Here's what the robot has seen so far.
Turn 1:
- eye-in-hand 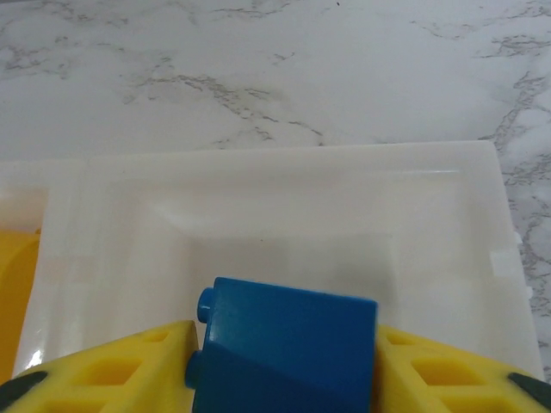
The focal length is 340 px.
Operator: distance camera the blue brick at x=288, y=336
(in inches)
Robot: About 3.0 inches.
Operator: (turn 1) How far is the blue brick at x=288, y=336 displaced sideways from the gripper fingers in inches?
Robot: Roughly 0.1 inches to the right for the blue brick at x=288, y=336.
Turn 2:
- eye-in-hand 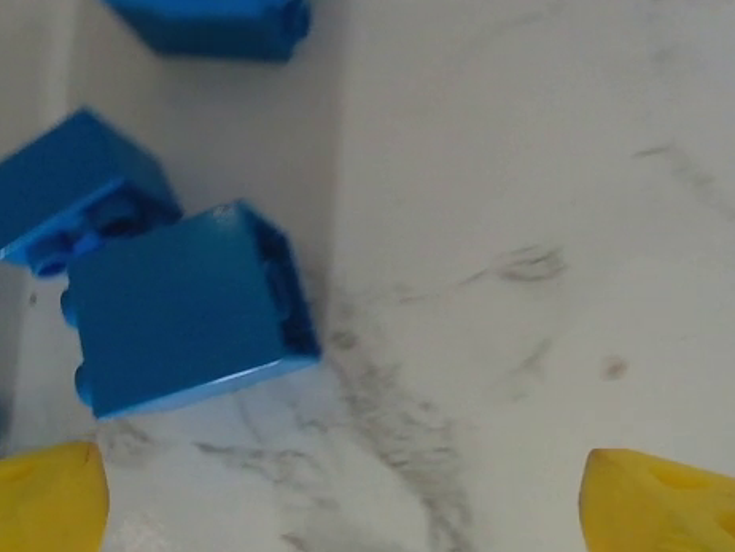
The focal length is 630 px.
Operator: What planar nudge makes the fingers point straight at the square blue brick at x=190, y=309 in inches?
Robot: Move 1.1 inches to the left and 0.5 inches up.
